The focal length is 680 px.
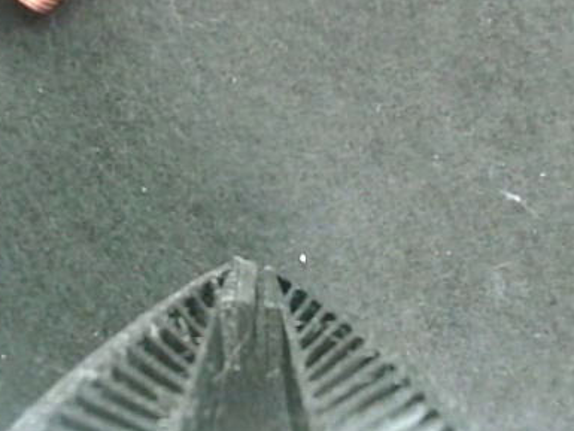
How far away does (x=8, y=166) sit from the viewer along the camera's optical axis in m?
0.145

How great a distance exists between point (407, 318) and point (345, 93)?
1.95 inches

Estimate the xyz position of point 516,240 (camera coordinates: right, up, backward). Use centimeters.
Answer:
(4.8, -0.5, -14.4)

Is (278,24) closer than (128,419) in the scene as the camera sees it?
No

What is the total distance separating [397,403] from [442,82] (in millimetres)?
78

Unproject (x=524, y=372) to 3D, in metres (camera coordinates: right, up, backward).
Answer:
(0.048, -0.032, -0.141)

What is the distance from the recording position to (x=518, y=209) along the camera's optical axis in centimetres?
14.4

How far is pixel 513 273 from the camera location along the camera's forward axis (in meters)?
0.143

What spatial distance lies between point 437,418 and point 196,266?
0.067 meters

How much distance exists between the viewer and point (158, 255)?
0.143 meters

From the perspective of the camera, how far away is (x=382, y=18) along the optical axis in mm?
147

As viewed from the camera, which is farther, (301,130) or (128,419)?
(301,130)

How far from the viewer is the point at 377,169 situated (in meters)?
0.145

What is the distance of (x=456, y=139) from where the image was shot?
0.476 ft

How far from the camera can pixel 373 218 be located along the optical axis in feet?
0.472

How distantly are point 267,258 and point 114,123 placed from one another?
0.146 ft

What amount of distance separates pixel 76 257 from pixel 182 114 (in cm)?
3.8

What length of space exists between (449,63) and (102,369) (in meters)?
0.096

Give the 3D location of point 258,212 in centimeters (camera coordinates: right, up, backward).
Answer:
(-0.6, 0.1, -14.4)

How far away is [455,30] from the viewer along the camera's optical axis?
0.482 ft

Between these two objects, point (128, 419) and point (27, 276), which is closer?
point (128, 419)
